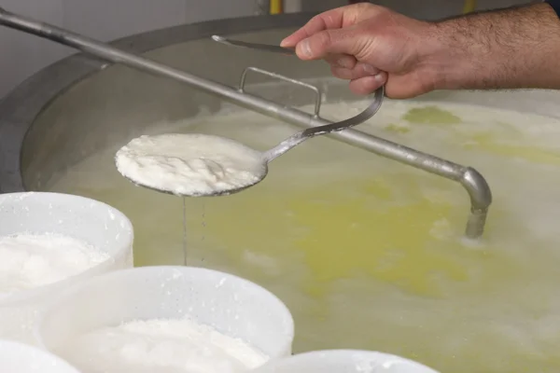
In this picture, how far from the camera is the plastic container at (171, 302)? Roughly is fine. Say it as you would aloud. Nine hundred thirteen millimetres
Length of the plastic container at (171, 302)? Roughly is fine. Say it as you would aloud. One hundred ninety-five millimetres
